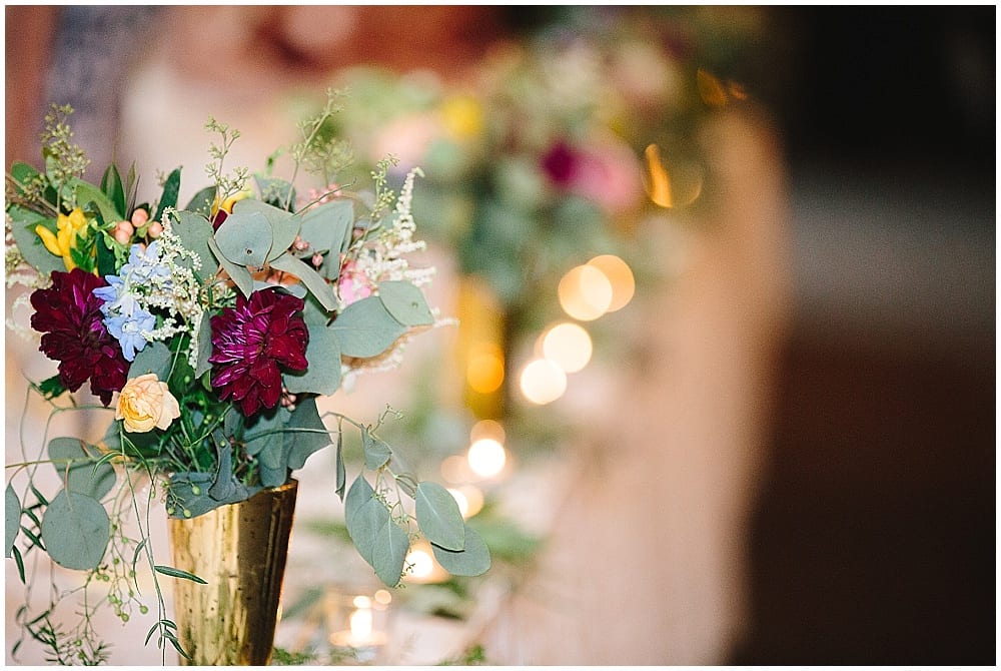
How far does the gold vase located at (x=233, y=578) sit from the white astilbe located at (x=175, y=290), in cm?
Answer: 20.6
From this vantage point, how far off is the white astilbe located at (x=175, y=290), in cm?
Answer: 72.1
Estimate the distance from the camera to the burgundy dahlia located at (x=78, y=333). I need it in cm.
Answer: 73.6
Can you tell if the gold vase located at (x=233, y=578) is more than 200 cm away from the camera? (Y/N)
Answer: N
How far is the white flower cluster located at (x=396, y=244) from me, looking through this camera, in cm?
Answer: 83.0
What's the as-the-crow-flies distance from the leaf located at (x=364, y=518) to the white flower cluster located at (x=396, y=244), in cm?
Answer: 19.8
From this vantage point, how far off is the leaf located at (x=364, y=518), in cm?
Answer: 76.2
